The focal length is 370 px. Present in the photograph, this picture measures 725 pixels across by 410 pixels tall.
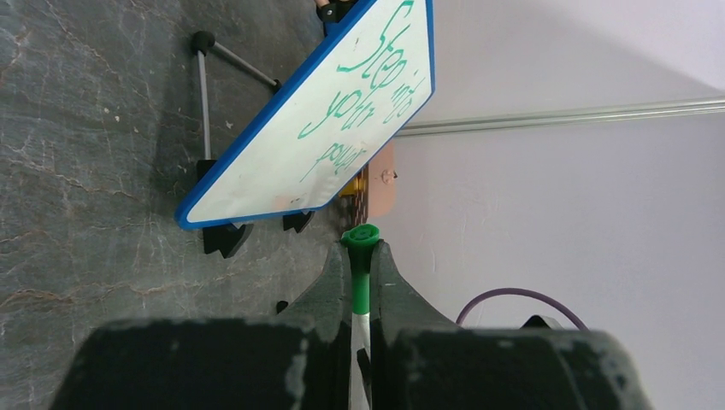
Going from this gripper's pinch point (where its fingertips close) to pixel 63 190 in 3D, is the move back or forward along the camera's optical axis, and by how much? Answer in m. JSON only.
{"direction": "forward", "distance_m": 0.025}

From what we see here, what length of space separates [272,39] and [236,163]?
0.263 meters

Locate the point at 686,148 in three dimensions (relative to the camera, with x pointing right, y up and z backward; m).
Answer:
(0.749, 0.138, -0.864)

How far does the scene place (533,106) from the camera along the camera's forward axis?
3.021ft

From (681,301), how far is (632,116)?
449 mm

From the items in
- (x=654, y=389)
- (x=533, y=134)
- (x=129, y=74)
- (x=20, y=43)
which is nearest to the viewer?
(x=20, y=43)

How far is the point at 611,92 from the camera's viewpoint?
34.16 inches

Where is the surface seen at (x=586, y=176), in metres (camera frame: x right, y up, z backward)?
(0.524, 0.073, -0.888)

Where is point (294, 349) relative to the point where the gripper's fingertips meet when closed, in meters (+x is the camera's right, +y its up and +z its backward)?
(-0.004, 0.006, 0.117)

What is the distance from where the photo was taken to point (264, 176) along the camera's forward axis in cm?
26.2

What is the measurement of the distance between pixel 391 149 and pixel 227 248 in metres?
0.324

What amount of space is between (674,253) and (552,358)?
101.1 cm

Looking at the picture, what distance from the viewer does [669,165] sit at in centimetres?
86.0

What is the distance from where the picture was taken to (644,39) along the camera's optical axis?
2.375 ft

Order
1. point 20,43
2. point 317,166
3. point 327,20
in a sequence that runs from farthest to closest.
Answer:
1. point 327,20
2. point 317,166
3. point 20,43

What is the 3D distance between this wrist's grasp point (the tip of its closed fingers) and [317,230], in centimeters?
40.2

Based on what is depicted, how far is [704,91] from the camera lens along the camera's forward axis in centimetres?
85.8

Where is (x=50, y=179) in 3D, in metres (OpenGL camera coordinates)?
(-0.146, 0.012, -0.169)

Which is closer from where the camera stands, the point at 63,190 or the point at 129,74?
the point at 63,190

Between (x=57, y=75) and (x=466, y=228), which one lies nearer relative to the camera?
(x=57, y=75)

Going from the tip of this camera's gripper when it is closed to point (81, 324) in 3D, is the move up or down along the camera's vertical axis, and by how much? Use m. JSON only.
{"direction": "down", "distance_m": 0.039}

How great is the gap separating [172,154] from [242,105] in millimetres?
114

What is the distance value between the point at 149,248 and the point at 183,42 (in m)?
0.151

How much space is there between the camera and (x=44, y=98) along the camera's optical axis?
0.168 metres

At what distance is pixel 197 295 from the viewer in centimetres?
26.8

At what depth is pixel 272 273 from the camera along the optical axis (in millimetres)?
391

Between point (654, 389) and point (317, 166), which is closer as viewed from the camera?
point (317, 166)
